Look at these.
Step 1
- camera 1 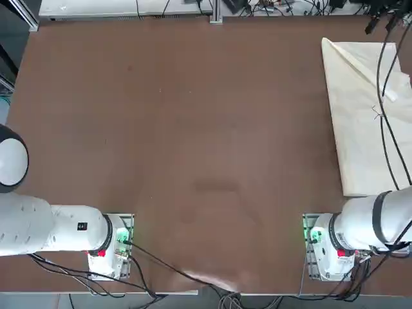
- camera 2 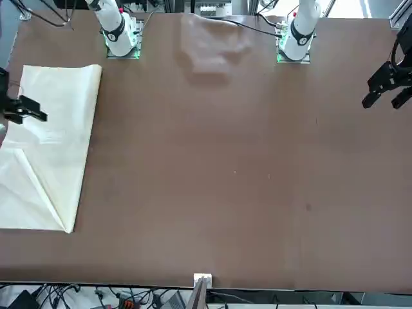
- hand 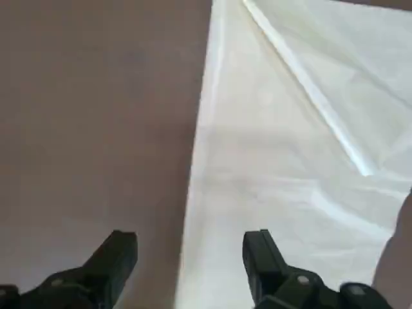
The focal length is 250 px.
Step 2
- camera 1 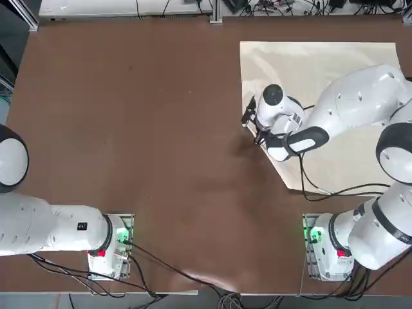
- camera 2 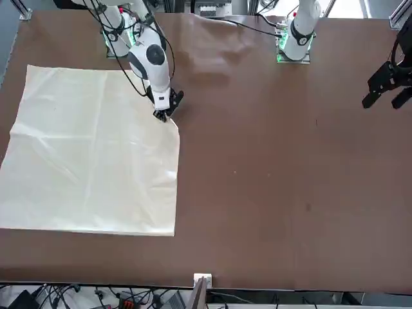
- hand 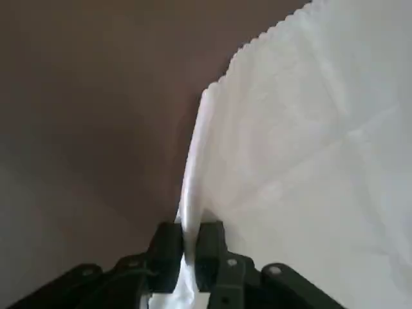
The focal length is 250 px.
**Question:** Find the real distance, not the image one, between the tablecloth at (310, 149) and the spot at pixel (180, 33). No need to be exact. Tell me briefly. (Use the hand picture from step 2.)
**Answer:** Estimated: 11 centimetres.

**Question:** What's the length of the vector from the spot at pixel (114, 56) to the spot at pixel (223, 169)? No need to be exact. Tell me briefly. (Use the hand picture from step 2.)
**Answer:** Around 10 centimetres, point to point.

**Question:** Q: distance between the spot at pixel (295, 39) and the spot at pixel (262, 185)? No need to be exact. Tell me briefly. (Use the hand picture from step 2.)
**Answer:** Roughly 10 centimetres.

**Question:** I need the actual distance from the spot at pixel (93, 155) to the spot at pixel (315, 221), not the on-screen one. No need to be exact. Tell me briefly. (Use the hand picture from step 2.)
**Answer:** I'd say 16 centimetres.

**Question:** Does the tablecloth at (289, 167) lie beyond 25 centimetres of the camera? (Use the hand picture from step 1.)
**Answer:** yes

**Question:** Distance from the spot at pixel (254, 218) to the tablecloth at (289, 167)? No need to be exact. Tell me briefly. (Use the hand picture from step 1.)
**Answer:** Close to 13 centimetres.

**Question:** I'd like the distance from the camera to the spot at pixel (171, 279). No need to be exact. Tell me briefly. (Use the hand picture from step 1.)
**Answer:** The spot at pixel (171, 279) sits about 60 centimetres away.

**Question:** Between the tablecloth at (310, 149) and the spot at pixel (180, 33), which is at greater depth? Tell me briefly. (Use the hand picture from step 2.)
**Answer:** The tablecloth at (310, 149), it's more distant.

